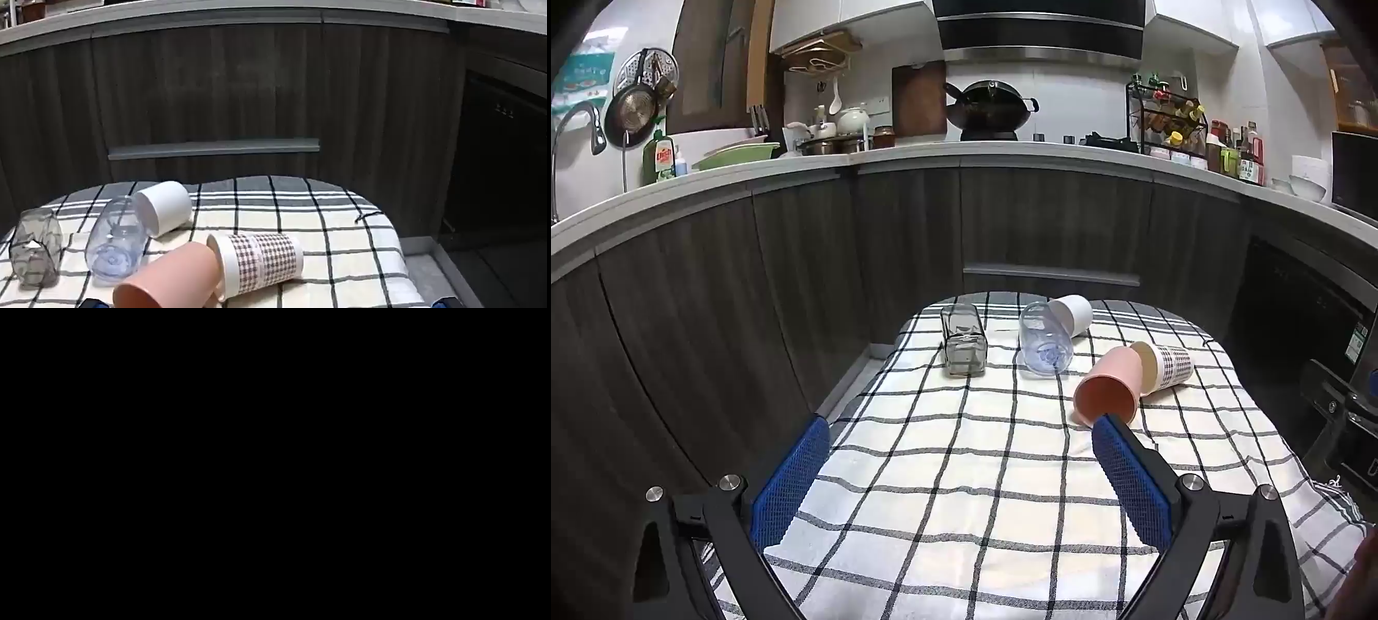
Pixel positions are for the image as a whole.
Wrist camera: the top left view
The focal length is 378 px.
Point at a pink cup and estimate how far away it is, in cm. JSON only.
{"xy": [166, 298], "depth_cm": 30.9}
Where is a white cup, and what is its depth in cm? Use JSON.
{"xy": [163, 206], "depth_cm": 48.0}
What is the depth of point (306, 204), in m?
0.585
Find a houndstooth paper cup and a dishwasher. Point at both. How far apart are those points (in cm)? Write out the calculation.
Houndstooth paper cup: pixel (257, 262), depth ≈ 37.7 cm
Dishwasher: pixel (539, 190), depth ≈ 64.2 cm
Gap across the image ≈ 57.7 cm
Depth gap = 64.2 − 37.7 = 26.5 cm
Distance = √(gap across the image² + depth gap²) = √(57.7² + 26.5²) = 63.5 cm
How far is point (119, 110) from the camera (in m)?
0.929
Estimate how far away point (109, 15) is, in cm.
78.9
